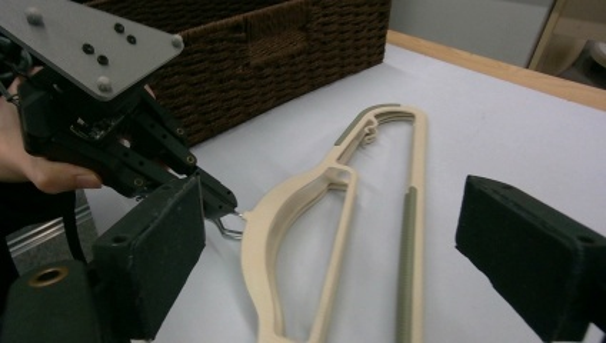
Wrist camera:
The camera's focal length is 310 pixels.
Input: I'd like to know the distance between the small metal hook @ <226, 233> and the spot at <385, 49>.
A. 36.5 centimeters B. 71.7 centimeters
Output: A
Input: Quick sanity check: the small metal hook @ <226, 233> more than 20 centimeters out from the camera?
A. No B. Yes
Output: B
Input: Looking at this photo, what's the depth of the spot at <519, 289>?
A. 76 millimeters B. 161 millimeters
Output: A
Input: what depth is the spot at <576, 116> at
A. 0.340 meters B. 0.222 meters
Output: A
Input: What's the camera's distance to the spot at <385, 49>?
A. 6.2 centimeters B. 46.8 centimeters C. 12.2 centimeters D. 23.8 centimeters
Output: B
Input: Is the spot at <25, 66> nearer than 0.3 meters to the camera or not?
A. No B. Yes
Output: B
